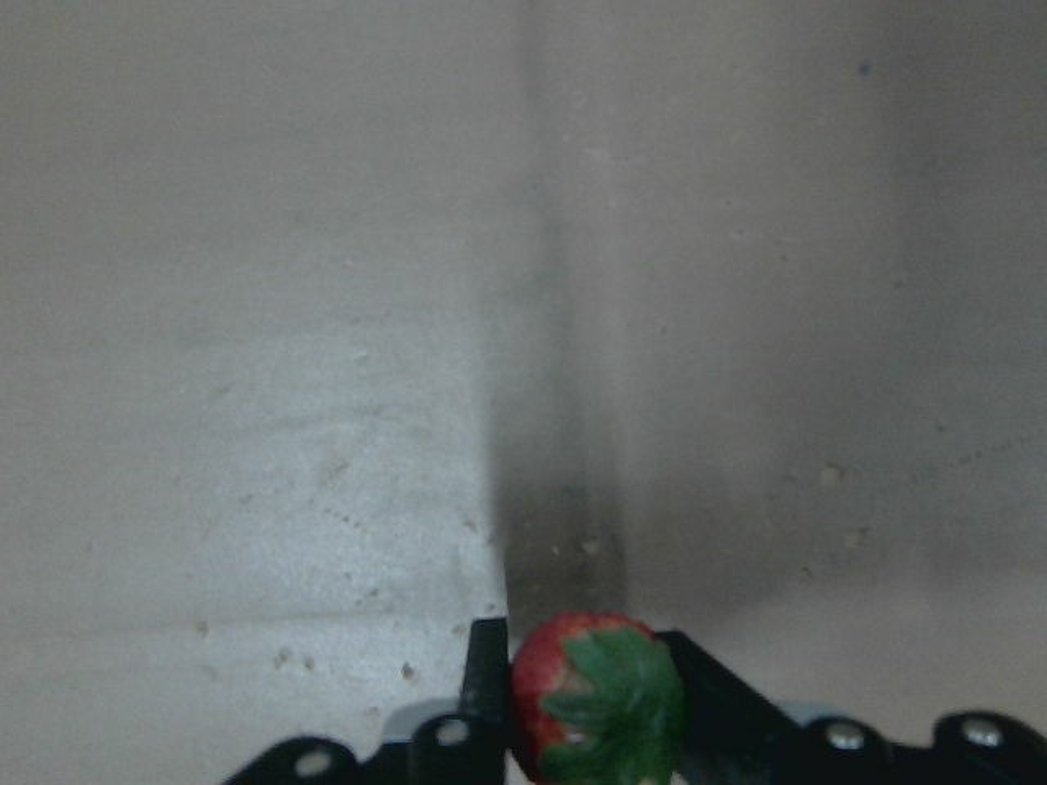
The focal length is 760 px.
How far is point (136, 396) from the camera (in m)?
0.17
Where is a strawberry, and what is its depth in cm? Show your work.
Location: (597, 687)
Edges: (512, 698), (683, 698)
Apparent size = 683 − 512 = 171 px
Physical size ≈ 2.9 cm
Distance from the camera = focal length × physical size ÷ apparent size = 760 × 2.9 ÷ 171 = 12.9 cm
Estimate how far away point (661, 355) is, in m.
0.15
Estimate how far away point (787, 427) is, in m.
0.15
